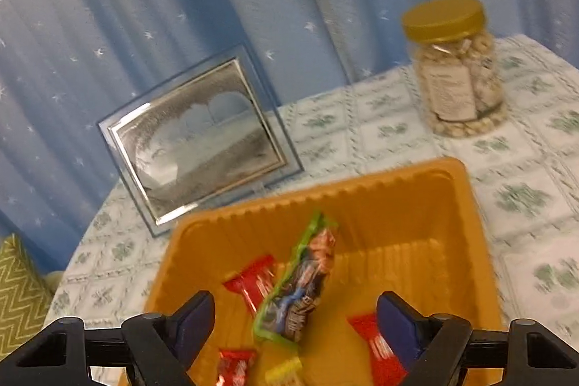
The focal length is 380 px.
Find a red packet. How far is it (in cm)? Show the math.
Location: (253, 281)
Endpoints: (242, 295), (274, 264)
Size in pixels = √((274 − 242)² + (295 − 264)²) = 45 px
Physical size ≈ 3.9 cm
Depth = focal length × physical size / size in pixels = 380 × 3.9 / 45 = 32.9 cm
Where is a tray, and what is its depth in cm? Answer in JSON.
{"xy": [410, 236], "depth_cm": 31.1}
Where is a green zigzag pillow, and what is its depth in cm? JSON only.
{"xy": [1, 311], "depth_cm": 71.9}
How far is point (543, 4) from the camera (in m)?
0.538
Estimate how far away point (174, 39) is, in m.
0.614
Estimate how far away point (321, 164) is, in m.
0.464
